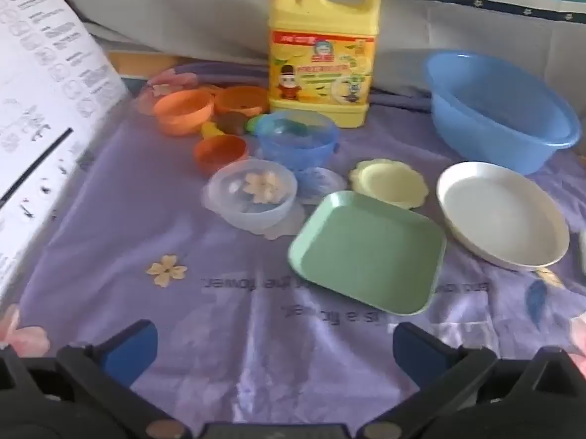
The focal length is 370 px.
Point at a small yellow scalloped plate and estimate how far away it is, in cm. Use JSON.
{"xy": [388, 180], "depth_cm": 44.6}
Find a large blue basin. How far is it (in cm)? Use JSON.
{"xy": [500, 107], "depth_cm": 55.3}
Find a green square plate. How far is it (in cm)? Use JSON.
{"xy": [366, 250], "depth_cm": 36.7}
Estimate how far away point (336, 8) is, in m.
0.41
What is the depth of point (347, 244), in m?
0.37
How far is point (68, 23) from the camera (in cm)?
54.4
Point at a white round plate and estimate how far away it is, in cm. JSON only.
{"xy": [503, 213], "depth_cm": 40.4}
